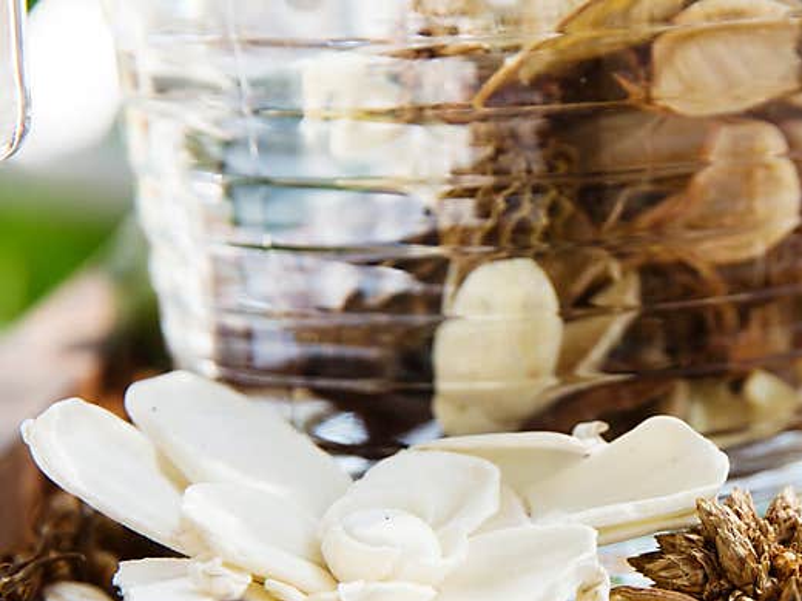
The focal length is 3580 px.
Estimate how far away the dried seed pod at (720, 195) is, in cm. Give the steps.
Endpoints: (638, 219), (800, 219)
Physical span ≈ 2.0 cm
Apparent span = 800 − 638 = 162 px
Distance = focal length × physical span ÷ apparent span = 3580 × 2.0 ÷ 162 = 44.2 cm
